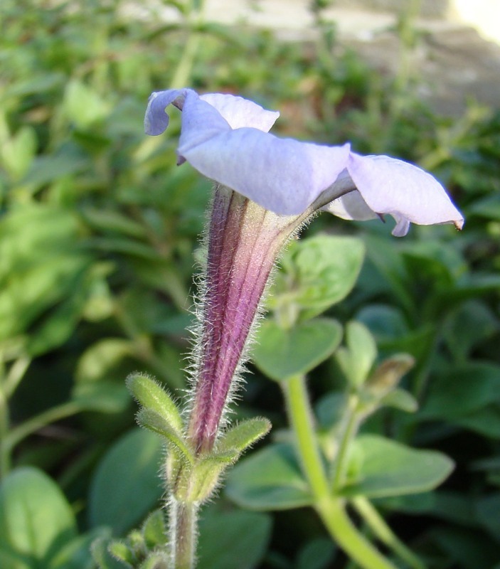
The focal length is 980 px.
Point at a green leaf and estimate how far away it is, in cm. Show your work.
Location: (395, 469)
Edge pixels: (352, 469), (451, 469)
Span in pixels = 451 − 352 = 99 px
True span ≈ 1.5 cm
Depth = focal length × true span / span in pixels = 980 × 1.5 / 99 = 14.8 cm
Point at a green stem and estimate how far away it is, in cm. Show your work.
Location: (306, 435)
Edge pixels: (291, 377), (321, 499)
Span in pixels = √((321 − 291)² + (499 − 377)²) = 126 px
True span ≈ 1.8 cm
Depth = focal length × true span / span in pixels = 980 × 1.8 / 126 = 14.0 cm
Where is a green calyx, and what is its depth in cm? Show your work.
Location: (181, 452)
Edge pixels: (127, 385), (224, 469)
Span in pixels = √((224 − 127)² + (469 − 385)²) = 128 px
True span ≈ 1.3 cm
Depth = focal length × true span / span in pixels = 980 × 1.3 / 128 = 10.0 cm
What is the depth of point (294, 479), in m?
0.154
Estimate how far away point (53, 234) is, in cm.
19.2
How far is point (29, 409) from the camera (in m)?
0.203
